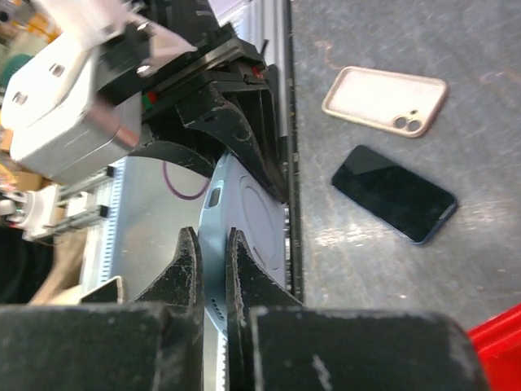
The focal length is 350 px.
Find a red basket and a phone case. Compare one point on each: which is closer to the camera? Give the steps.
Red basket: at (519, 340), depth: about 14.6 cm
Phone case: at (387, 101), depth: about 47.0 cm
Depths: 14.6 < 47.0
Closer: red basket
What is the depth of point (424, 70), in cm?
45.2
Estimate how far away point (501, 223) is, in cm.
35.5
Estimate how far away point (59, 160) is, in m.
0.121
